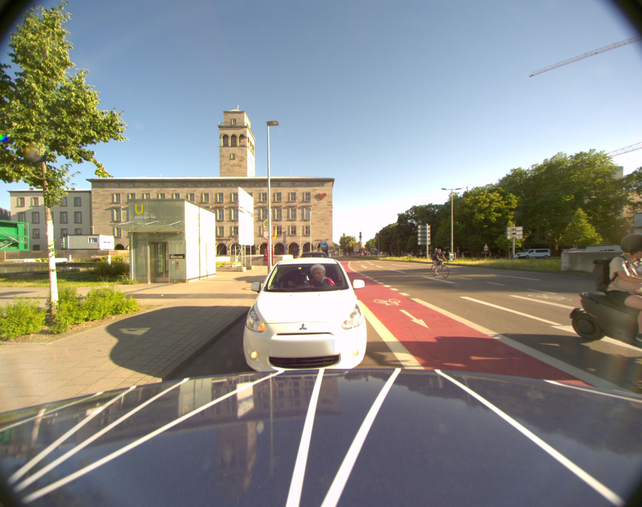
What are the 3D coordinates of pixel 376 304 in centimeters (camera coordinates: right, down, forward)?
(175, 156, 731)

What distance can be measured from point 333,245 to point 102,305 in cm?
5156

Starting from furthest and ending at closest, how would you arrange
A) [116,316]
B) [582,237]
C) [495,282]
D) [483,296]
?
[582,237] → [495,282] → [483,296] → [116,316]

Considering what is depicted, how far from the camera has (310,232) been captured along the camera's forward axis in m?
60.5

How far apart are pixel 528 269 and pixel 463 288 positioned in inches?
360

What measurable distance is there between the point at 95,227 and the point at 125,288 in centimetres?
6469

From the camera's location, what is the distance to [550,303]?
6.60 meters

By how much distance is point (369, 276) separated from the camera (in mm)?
15288

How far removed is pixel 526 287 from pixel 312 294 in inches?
390

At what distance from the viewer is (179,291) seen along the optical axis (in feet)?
31.7

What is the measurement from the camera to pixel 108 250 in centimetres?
4289

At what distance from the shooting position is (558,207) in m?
50.6

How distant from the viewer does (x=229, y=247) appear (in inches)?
2195

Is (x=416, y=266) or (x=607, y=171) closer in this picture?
(x=416, y=266)

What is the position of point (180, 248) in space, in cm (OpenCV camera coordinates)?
(-708, -37, 1129)

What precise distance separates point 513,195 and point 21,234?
355ft

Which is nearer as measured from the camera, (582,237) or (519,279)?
(519,279)

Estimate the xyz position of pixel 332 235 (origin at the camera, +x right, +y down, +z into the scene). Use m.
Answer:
(2.55, -5.16, 56.14)

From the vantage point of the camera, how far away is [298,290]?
468 centimetres

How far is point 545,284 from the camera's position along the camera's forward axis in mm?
9808

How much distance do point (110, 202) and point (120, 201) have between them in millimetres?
2421

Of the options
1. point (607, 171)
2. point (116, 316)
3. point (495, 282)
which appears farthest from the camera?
point (607, 171)

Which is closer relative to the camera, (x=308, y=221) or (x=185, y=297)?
(x=185, y=297)
